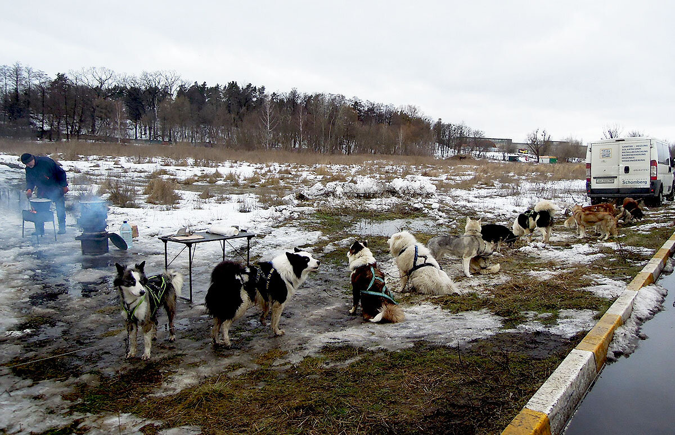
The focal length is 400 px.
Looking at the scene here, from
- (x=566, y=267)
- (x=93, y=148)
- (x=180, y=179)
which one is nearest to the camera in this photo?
(x=566, y=267)

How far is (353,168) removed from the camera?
3566 centimetres

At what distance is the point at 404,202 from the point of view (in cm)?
1664

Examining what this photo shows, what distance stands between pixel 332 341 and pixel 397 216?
10.0 metres

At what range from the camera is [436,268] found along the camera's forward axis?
6.41 m

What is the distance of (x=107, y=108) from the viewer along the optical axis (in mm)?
66938

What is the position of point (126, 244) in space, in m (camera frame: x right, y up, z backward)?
(-4.58, -0.59, -8.66)

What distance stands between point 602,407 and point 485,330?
1.45 meters

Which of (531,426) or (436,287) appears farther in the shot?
(436,287)

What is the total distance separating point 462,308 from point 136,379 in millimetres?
4077

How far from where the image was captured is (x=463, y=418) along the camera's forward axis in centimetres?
296

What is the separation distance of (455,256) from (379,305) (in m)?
2.69

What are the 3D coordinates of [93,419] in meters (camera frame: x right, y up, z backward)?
(-1.88, -1.56, -3.06)

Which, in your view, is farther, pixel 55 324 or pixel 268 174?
pixel 268 174

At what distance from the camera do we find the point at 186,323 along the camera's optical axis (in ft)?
17.2

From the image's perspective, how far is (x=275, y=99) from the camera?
246 feet

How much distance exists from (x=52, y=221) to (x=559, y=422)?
10710 mm

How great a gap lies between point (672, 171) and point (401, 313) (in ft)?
64.4

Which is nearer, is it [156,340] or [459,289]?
[156,340]

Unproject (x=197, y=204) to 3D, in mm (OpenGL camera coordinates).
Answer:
(-4993, 450, -14172)

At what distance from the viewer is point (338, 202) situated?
1513cm

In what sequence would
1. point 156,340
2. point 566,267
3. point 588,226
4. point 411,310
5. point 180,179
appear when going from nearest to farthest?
point 156,340, point 411,310, point 566,267, point 588,226, point 180,179

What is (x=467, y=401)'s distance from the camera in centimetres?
319
